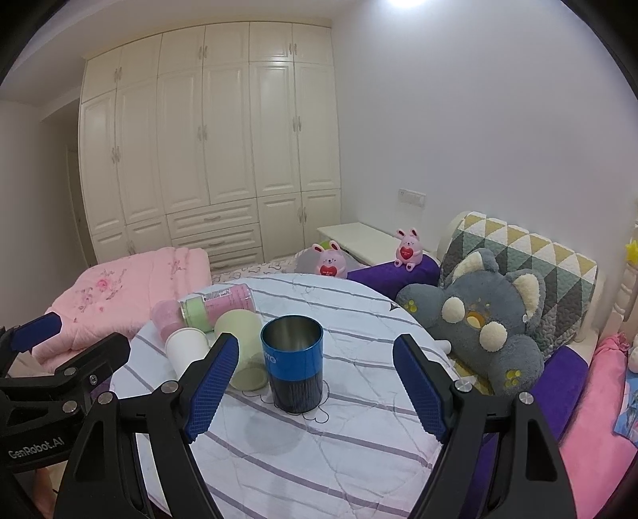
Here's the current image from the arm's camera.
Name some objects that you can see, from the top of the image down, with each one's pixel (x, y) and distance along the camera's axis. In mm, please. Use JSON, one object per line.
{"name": "white wardrobe", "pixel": [221, 139], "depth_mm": 1675}
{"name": "white wall socket", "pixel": [418, 199], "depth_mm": 1334}
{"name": "pink bunny plush toy", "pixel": [409, 252], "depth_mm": 934}
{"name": "pink bunny plush toy", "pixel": [331, 262], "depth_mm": 821}
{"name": "purple bolster", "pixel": [387, 279], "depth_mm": 900}
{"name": "pink and green bottle", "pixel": [202, 312], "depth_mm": 393}
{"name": "gray cat plush toy", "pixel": [488, 317], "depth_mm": 619}
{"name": "blue metal cup", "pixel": [292, 345], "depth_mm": 284}
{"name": "white paper cup", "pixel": [184, 346], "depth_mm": 297}
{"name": "white paper cup", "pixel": [250, 374], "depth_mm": 285}

